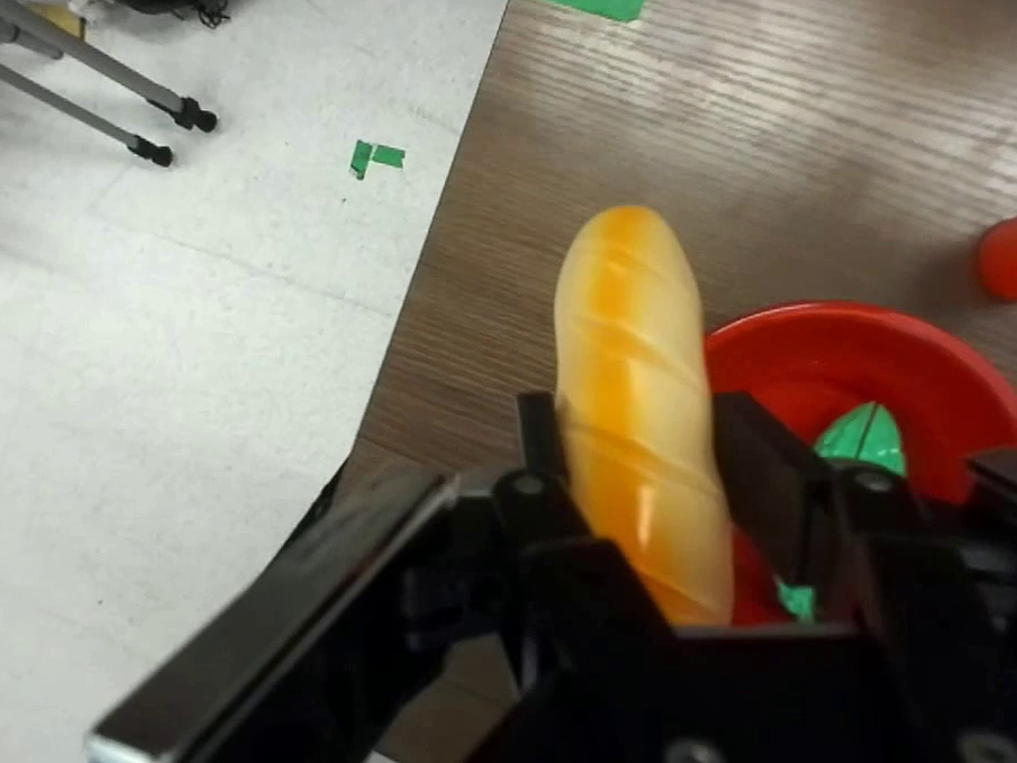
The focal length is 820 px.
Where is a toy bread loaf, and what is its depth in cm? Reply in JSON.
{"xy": [632, 388], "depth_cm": 15.0}
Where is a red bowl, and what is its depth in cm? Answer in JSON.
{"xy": [822, 356], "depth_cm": 33.6}
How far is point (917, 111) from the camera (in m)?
0.35
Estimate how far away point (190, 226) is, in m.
1.21
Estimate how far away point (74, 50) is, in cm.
98.8
